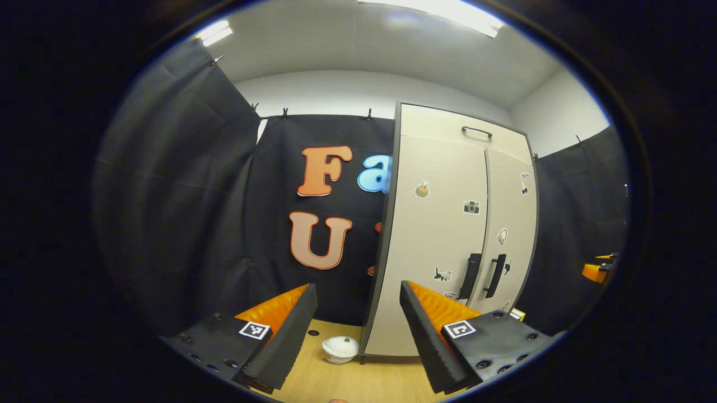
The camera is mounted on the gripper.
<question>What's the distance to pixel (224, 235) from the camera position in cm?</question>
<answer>Roughly 66.4 centimeters.</answer>
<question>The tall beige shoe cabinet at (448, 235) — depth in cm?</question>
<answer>Roughly 41.7 centimeters.</answer>
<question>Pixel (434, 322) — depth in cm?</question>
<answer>Roughly 7.4 centimeters.</answer>
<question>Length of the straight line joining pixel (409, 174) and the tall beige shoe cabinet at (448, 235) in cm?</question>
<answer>Roughly 21.0 centimeters.</answer>
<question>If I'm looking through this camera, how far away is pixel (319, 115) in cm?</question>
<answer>Roughly 102.1 centimeters.</answer>
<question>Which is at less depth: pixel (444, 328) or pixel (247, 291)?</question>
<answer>Pixel (444, 328).</answer>
